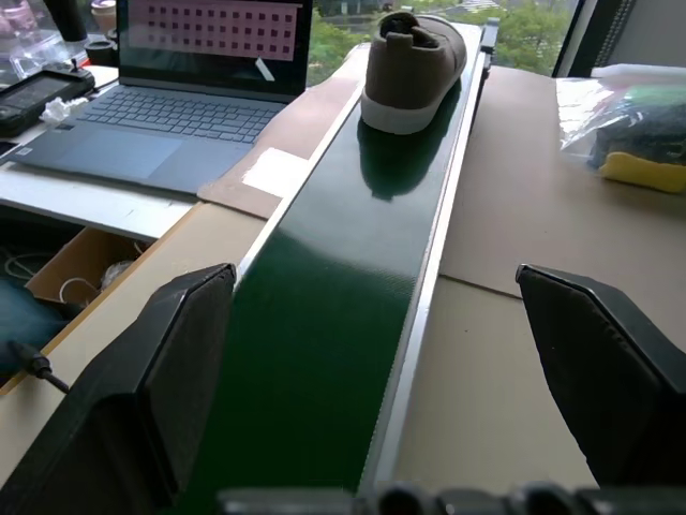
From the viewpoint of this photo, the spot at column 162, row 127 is 0.577 m away.
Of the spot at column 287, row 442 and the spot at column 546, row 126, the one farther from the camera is the spot at column 546, row 126.
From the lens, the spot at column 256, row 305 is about 0.194 m away.
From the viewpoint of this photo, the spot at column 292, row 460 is 0.147 m away.
